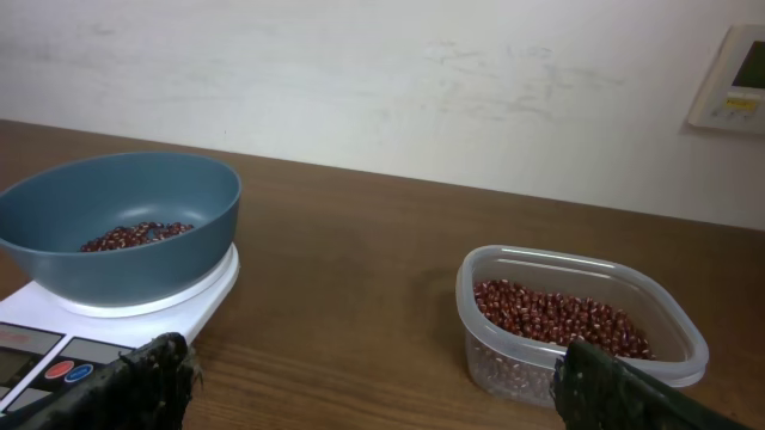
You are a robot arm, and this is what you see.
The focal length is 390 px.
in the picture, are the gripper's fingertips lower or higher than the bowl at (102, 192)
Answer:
lower
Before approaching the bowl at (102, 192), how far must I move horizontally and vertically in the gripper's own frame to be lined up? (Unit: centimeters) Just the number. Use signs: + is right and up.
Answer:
-25.6, -5.8
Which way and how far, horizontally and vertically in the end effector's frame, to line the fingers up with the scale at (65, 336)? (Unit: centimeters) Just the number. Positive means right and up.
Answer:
-22.8, -12.4
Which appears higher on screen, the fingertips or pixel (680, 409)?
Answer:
the fingertips
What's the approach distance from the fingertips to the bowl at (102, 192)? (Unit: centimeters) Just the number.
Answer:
25.6
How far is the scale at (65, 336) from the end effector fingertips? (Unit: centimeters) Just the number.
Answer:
29.6
